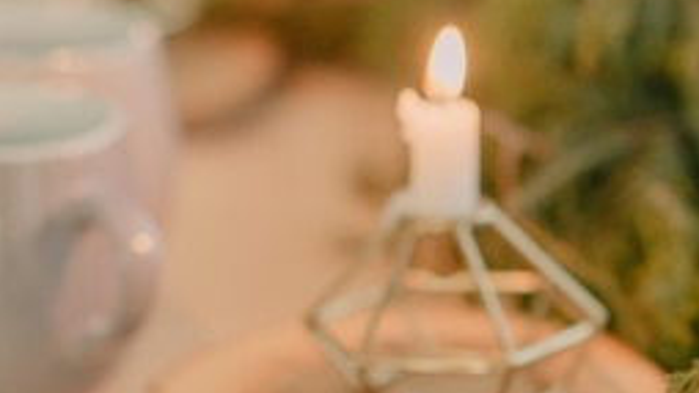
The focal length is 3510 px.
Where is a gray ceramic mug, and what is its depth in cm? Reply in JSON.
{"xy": [6, 243], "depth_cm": 113.9}
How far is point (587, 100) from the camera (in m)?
1.345
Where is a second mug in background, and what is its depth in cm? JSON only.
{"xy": [42, 56], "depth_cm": 128.6}
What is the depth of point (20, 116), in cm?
120.4
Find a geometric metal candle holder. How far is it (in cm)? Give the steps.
Position in the image: (455, 320)
Edges: (312, 306), (595, 333)
Apparent size = √((595 - 312)² + (333 - 306)²) = 284 px
True size ≈ 9.5 cm
Distance from the camera = focal length × true size / apparent size = 3510 × 9.5 / 284 = 117.4 cm
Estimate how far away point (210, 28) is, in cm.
164.5
